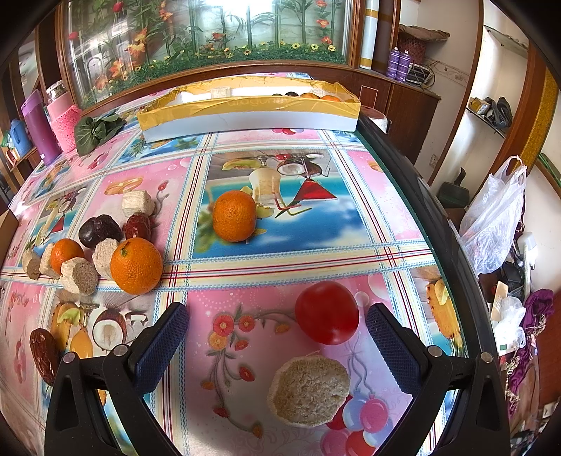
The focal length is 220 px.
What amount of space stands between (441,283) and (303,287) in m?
0.103

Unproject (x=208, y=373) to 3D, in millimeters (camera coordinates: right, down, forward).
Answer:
(-36, 68, 92)

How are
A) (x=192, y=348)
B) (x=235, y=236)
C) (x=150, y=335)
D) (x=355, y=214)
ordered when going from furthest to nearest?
(x=355, y=214), (x=235, y=236), (x=192, y=348), (x=150, y=335)

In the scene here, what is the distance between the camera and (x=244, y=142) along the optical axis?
22.1 cm

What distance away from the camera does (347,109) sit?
21.9 cm

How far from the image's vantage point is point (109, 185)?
18.6 centimetres

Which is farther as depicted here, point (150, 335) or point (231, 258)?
point (231, 258)

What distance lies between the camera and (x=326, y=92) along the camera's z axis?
0.315 meters

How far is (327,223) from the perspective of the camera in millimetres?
151

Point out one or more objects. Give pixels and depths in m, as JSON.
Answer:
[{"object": "round beige chunk", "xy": [309, 389], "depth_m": 0.065}, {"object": "red tomato", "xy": [327, 312], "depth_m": 0.089}, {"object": "yellow-rimmed box", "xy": [245, 109], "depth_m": 0.214}]

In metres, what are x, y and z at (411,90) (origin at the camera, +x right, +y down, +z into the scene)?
(0.783, -0.885, 0.836)

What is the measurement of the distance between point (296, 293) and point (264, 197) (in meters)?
0.083

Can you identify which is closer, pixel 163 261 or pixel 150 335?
pixel 150 335

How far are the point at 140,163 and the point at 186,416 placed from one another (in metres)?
0.252

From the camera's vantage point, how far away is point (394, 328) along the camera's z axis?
7.8 centimetres

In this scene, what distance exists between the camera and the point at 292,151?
0.208m

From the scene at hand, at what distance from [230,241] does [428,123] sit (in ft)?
5.180

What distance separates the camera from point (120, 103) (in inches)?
32.42
